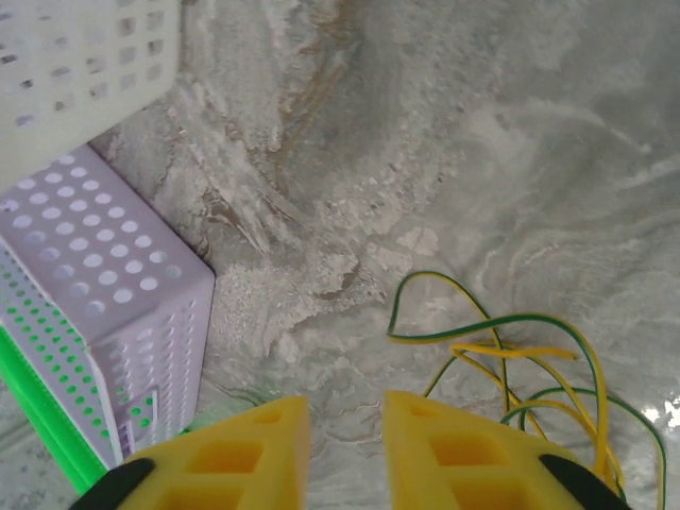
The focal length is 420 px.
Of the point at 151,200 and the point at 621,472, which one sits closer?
the point at 621,472

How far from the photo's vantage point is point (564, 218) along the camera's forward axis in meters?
0.12

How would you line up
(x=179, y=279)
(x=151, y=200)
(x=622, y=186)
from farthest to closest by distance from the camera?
(x=151, y=200) → (x=179, y=279) → (x=622, y=186)

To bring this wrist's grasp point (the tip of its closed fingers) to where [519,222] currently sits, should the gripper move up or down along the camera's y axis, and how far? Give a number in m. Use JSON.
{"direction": "up", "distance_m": 0.045}

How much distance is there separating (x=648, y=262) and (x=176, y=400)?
0.33 m

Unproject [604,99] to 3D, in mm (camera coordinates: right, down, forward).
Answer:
(63, -37, 98)

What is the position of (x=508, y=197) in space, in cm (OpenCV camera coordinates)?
(4.9, -1.7, 12.3)

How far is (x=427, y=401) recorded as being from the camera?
84 mm

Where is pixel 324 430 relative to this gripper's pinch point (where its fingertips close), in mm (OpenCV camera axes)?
(-12, 73, 163)

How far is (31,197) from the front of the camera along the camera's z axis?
0.792 feet

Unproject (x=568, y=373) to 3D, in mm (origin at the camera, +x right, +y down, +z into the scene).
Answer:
(74, 39, 134)

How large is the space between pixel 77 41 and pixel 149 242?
0.14 meters

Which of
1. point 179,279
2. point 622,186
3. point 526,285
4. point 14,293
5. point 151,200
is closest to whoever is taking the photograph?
point 622,186

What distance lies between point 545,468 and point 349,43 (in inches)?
5.01

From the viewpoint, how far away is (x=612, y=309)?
0.385ft

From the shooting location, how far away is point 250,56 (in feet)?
0.54

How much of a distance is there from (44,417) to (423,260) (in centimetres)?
42.0

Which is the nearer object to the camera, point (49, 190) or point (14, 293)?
point (49, 190)

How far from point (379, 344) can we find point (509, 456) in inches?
4.96

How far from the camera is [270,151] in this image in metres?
0.18

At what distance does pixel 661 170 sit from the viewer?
0.318ft

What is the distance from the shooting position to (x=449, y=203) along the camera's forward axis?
13.6cm

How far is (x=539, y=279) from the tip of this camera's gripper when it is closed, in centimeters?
7.4

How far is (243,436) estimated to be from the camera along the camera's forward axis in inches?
2.83

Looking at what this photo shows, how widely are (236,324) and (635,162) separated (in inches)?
9.13

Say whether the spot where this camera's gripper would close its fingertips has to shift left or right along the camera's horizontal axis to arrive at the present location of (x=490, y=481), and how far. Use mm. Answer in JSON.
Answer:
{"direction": "right", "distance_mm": 20}

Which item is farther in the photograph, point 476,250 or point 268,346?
point 268,346
